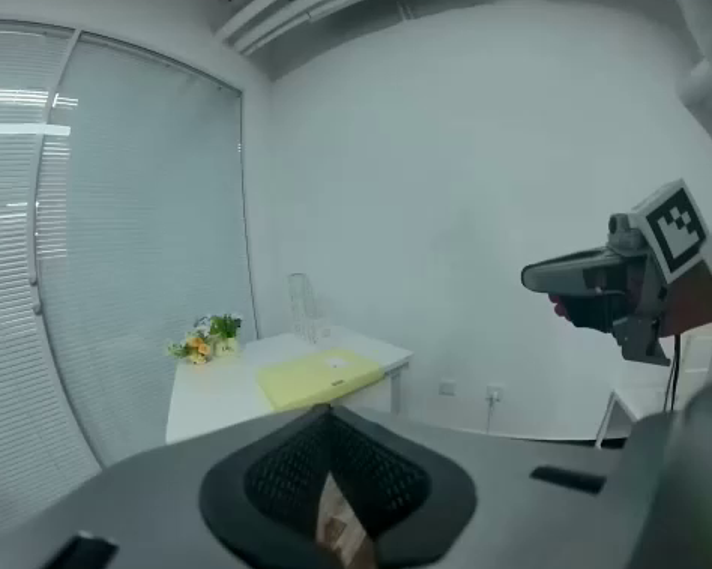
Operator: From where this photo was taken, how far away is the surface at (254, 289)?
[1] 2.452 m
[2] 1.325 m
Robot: 2
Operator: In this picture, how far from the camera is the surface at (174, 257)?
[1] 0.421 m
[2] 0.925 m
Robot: 2
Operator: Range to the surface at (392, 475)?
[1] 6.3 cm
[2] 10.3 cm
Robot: 1
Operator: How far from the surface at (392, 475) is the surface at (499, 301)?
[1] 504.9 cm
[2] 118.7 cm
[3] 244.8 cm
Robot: 2
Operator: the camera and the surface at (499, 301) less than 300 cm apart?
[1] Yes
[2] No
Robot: 1
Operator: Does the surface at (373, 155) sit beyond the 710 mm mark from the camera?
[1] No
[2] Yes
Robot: 2
